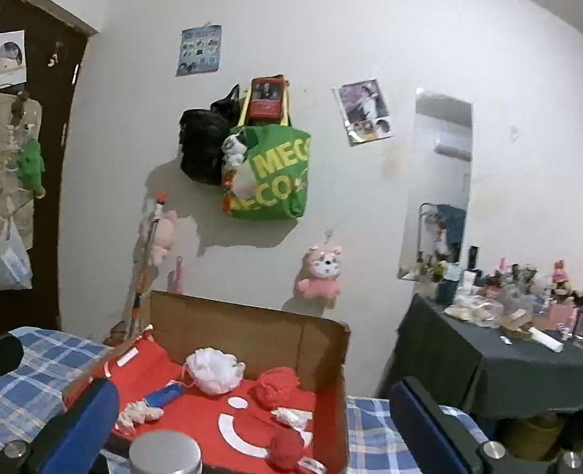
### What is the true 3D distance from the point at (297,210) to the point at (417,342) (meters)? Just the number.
0.71

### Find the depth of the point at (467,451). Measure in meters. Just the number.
0.06

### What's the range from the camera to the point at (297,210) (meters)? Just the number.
1.31

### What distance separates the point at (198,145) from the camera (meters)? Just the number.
1.21

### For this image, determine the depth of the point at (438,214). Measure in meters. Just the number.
1.37

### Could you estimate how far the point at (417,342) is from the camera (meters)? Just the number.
1.20

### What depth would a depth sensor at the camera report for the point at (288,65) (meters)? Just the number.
1.36

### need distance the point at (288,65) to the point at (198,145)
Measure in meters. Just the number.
0.58

